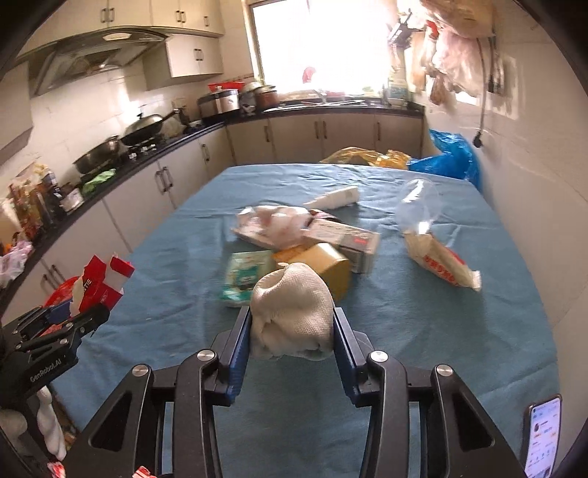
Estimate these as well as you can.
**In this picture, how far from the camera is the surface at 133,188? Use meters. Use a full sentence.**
Along the camera's viewing axis, the surface at 133,188 is 0.863 m out.

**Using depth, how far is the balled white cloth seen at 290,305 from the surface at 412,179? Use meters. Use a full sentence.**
The balled white cloth seen at 290,305 and the surface at 412,179 are 0.493 m apart.

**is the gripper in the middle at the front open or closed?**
it's partly open, with its jaws apart around a bunched-up white cloth.

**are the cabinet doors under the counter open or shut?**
shut

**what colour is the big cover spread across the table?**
greyish blue

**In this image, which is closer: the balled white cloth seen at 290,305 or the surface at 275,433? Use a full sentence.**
From the camera's viewpoint, the closer of the balled white cloth seen at 290,305 and the surface at 275,433 is the balled white cloth seen at 290,305.

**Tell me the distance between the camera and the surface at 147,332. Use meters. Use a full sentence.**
The camera is separated from the surface at 147,332 by 0.229 m.

